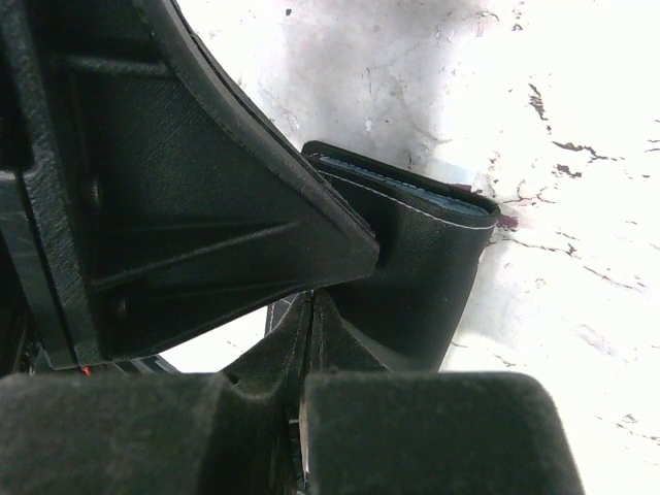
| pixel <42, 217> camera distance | 6 centimetres |
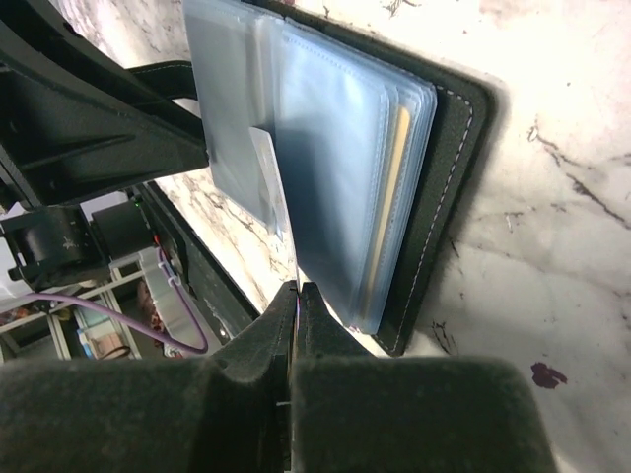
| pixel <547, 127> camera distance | 8 centimetres |
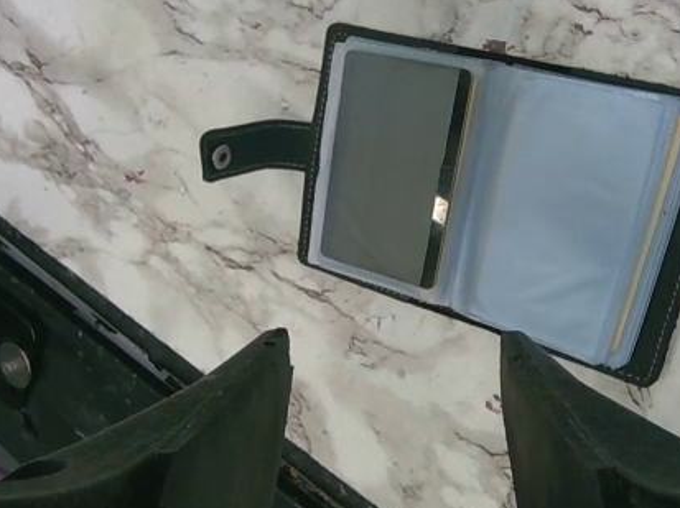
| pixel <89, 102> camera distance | 35 centimetres |
